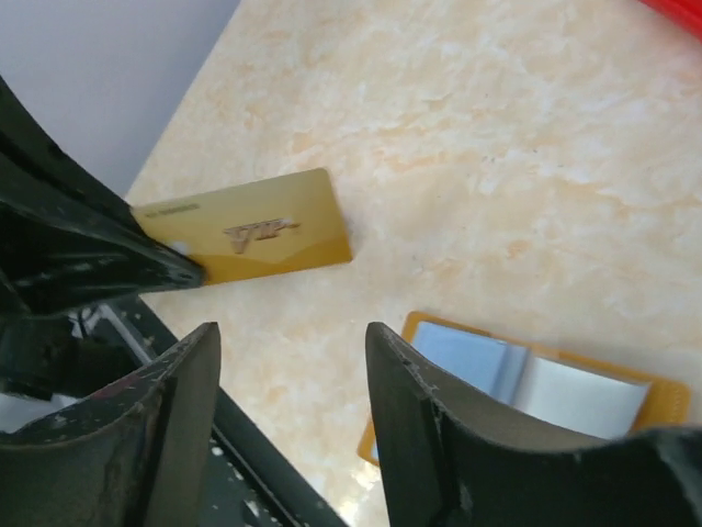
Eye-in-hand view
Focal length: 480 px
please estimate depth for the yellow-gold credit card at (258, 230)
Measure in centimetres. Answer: ~20.1 cm
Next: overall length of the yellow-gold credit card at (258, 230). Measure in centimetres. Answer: ~7.6 cm
